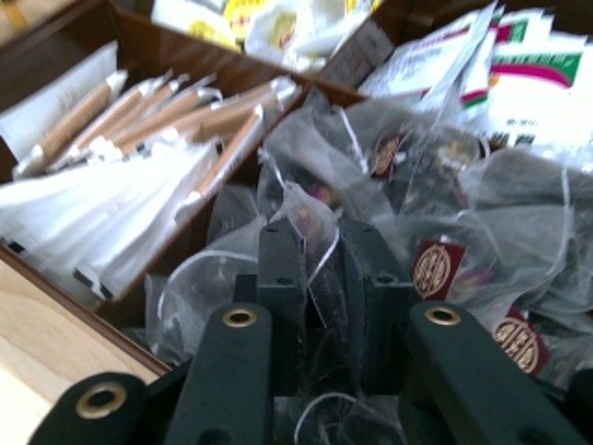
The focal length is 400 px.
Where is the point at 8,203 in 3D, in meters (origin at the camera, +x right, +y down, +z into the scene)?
(-0.101, -0.007, 0.136)

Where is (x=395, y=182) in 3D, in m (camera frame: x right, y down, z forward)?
(0.036, -0.015, 0.149)

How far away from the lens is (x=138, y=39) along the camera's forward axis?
20.3cm

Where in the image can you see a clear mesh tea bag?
(308,210)

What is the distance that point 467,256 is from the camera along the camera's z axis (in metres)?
0.13

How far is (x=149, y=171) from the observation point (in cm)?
14.4

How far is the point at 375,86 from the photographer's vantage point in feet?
0.69

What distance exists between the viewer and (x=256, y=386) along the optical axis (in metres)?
0.05

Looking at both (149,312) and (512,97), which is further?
(512,97)

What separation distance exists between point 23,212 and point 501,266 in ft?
0.53

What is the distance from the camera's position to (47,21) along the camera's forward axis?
0.603 feet

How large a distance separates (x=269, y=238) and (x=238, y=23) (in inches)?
6.38

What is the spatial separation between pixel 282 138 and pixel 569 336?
0.11m

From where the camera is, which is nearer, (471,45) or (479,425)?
(479,425)

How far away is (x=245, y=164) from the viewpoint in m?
0.15

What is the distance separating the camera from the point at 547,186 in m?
0.14

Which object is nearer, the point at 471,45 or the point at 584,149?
the point at 584,149

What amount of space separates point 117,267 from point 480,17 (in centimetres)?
19.8
